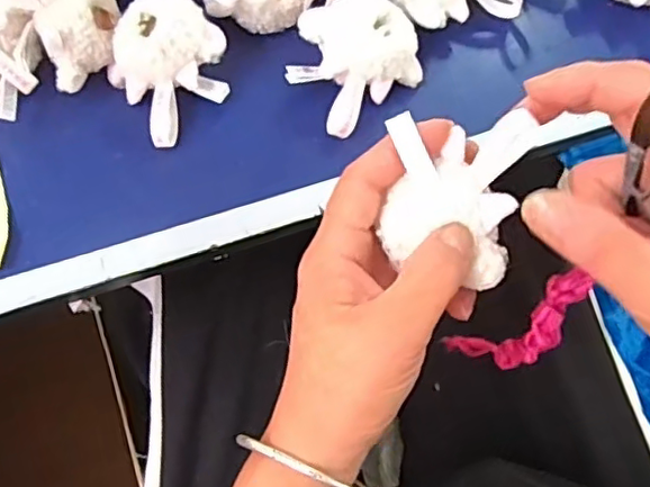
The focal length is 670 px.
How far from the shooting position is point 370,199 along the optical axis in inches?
11.53

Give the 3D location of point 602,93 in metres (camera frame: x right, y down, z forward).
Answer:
(0.103, -0.056, 0.264)

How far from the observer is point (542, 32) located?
444mm

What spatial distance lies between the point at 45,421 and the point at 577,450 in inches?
27.12

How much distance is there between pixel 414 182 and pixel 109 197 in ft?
0.615

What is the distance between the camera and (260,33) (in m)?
0.420

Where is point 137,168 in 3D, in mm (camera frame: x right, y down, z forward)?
(-112, -44, 392)

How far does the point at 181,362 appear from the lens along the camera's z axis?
0.440 metres

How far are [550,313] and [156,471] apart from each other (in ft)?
0.907

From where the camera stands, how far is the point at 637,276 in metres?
0.257

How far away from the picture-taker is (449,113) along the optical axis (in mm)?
426

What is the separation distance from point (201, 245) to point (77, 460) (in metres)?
0.645

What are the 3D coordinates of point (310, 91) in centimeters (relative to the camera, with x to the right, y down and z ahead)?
(-1.0, -9.0, 40.2)

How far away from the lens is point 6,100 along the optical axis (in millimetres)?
379

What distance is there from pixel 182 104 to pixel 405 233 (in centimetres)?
17.7

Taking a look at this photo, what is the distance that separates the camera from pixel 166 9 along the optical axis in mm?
383

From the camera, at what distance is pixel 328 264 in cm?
28.8
